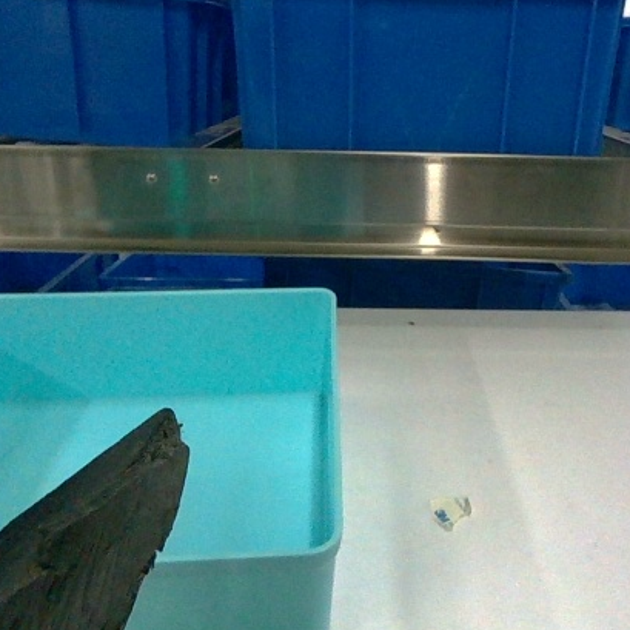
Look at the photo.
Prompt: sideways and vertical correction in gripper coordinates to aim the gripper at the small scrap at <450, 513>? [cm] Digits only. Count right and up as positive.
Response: [3.1, -27.4]

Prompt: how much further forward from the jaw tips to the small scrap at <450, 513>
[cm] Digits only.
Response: 21.1

